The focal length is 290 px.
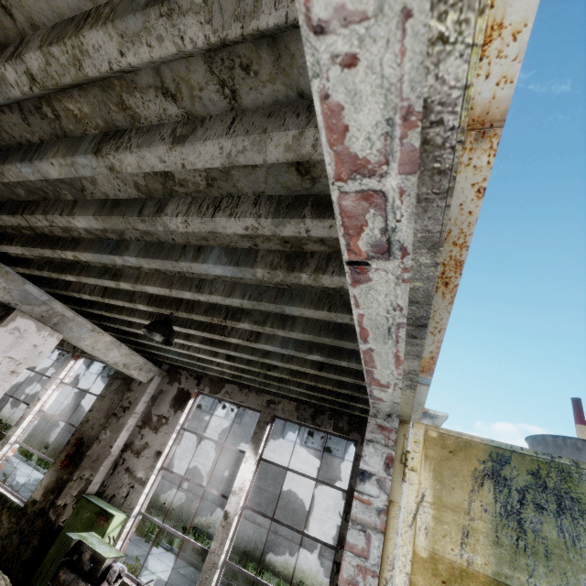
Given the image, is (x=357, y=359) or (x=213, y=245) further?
(x=357, y=359)

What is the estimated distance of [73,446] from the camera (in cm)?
639

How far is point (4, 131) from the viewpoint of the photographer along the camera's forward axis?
7.55ft

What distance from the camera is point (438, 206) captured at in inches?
29.1

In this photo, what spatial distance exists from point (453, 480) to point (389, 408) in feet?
1.88

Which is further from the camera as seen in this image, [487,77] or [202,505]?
[202,505]

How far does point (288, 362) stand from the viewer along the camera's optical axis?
414 centimetres

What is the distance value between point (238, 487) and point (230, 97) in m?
5.88

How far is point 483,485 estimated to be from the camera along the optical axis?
1.88 m

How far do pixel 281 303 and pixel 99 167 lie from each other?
1.74m

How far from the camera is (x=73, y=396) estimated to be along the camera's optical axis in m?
20.2

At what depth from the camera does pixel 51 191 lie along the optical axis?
110 inches

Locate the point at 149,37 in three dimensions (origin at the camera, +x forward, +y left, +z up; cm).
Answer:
(124, 61, 108)

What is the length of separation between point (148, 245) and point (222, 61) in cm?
202

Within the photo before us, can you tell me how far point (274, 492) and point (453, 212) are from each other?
51.0ft

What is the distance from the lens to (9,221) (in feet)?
10.7

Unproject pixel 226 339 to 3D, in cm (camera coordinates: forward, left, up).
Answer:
(411, 93, -65)

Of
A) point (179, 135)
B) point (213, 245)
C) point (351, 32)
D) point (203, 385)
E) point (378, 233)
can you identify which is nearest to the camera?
point (351, 32)

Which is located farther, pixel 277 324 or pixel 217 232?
pixel 277 324

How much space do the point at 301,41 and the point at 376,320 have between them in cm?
122

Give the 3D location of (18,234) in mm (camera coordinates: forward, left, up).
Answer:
(3912, 3661, 776)

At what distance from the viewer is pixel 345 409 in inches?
201

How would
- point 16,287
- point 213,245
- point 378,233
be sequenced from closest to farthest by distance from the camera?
point 378,233
point 213,245
point 16,287
